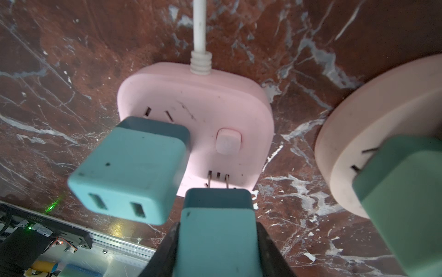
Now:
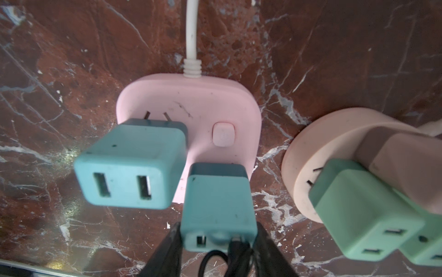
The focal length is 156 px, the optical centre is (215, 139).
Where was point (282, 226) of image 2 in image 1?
[314, 215]
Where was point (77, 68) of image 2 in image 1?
[74, 44]
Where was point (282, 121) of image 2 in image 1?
[317, 86]
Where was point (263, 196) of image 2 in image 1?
[290, 181]
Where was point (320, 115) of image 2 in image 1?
[379, 71]
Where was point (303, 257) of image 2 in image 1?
[341, 250]
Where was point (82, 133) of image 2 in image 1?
[95, 114]
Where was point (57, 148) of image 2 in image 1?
[79, 130]
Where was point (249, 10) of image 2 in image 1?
out of view
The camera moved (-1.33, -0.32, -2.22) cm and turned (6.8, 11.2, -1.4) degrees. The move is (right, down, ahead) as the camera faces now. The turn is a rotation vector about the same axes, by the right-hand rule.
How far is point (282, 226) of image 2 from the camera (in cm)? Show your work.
Same point in image 1: (314, 215)
Lens distortion: small, but non-square pixels can throw off triangulation
Depth ≈ 20.1 cm
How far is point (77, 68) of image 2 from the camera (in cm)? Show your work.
Same point in image 1: (74, 44)
Lens distortion: small, but non-square pixels can throw off triangulation
Depth ≈ 11.7 cm
